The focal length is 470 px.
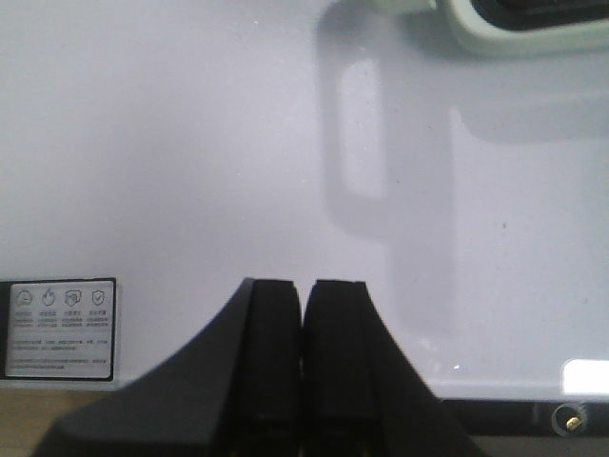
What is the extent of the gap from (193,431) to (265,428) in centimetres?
1.3

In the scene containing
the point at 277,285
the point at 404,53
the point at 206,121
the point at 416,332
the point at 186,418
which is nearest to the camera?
the point at 186,418

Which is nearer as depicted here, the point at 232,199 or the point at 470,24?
the point at 470,24

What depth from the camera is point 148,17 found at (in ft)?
1.186

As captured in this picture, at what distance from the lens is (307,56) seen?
33.2cm

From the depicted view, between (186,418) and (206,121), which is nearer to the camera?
(186,418)

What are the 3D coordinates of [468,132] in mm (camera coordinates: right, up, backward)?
(105, 48, -301)

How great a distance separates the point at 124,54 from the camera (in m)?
0.362

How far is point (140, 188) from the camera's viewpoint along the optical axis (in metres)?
0.347

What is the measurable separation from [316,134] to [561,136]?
154 mm

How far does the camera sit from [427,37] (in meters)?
0.314

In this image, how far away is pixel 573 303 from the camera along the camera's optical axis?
0.276 meters

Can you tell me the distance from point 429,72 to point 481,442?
9.09 inches

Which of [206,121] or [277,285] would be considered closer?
[277,285]

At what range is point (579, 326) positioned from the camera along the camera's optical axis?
274 mm

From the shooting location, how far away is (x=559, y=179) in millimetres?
286

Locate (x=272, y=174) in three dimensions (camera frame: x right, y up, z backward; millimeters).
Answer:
(-23, 23, -327)

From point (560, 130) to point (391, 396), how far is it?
0.884 feet

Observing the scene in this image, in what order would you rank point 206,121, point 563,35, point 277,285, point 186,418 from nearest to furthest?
point 186,418, point 277,285, point 563,35, point 206,121

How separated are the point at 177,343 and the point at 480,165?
0.773 feet

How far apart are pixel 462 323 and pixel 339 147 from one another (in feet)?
0.452

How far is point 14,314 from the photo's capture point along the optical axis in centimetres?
35.6

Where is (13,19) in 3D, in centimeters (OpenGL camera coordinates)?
(-24.2, 15.6, -38.9)
